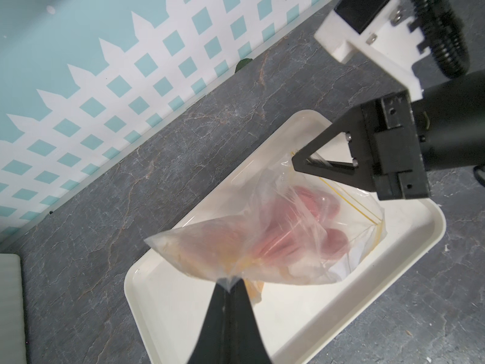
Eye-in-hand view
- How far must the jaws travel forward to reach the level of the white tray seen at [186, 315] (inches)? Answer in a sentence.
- To be level with the white tray seen at [186, 315], the gripper must still advance 4.6 in.
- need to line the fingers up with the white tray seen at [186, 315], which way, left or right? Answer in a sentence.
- The side of the gripper that the white tray seen at [186, 315] is on is the left.
